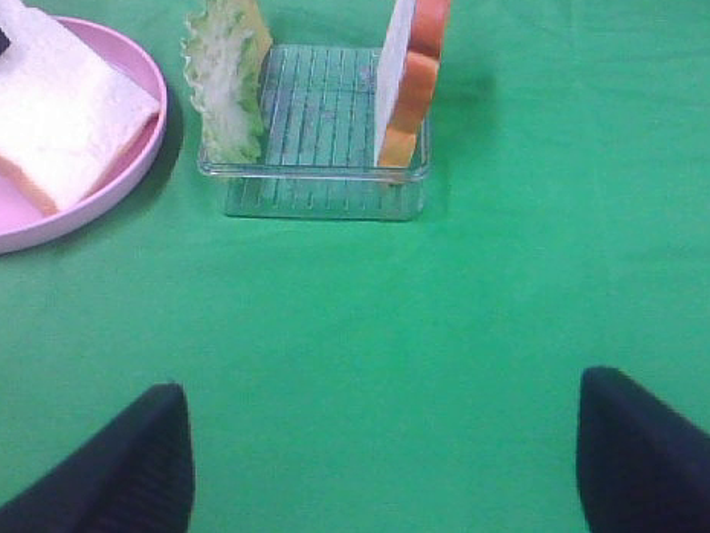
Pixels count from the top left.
* **the surface at <689, 475>-the surface at <431, 274> closer to camera:** The surface at <689, 475>.
* **closer: the surface at <504, 313> or the surface at <284, 155>:** The surface at <504, 313>.
* **nearer item, the surface at <414, 298> vs the surface at <141, 57>:** The surface at <414, 298>.
* **the surface at <284, 155> → the surface at <683, 176> length:** 257 mm.
* **camera depth of the surface at <683, 176>:** 484 mm.
* **the surface at <504, 313> to the surface at <141, 57> straight line:** 296 mm.
